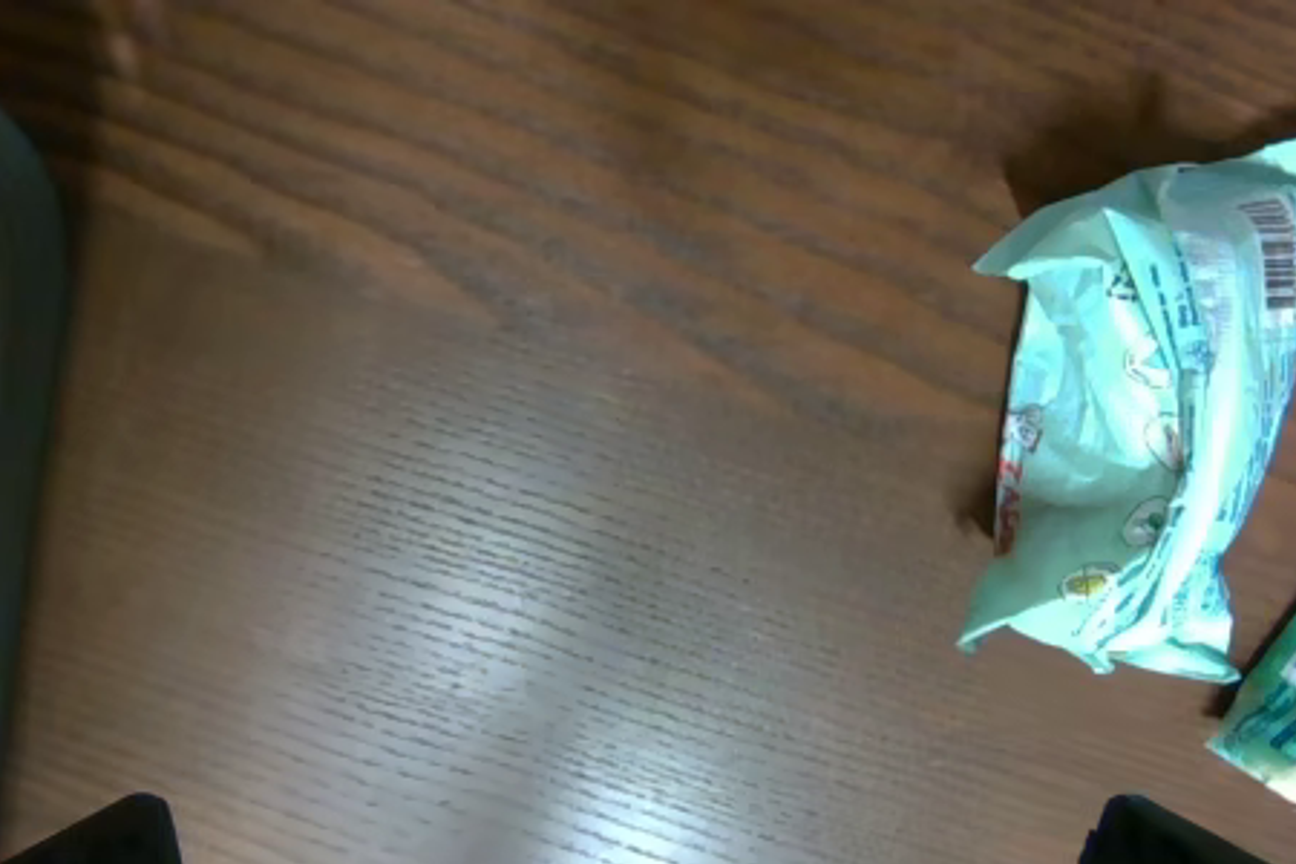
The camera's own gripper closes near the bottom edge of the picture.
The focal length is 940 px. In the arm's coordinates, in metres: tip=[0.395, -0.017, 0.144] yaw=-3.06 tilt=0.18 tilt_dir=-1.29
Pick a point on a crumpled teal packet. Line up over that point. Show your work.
Crumpled teal packet: pixel (1153, 404)
Spot straight below the gripper: (645, 488)
Gap right in the image ≈ 0.105 m
Gap up in the image ≈ 0.031 m
Image right, in the arm's axes = (cos(yaw), sin(yaw)) = (cos(-3.06), sin(-3.06)) = (-0.997, -0.082)
Image up, in the arm's axes = (-sin(yaw), cos(yaw)) = (0.082, -0.997)
Move = gap right * image right + gap up * image up = 0.105 * (-0.997, -0.082) + 0.031 * (0.082, -0.997) = (-0.102, -0.040) m
Target = tip + move = (0.395, -0.017) + (-0.102, -0.040) = (0.293, -0.057) m
Length of the move = sqrt((-0.102)^2 + (-0.040)^2) = 0.110 m
Lined up before the move (within 0.02 m)? 0.110 >= 0.02, so no
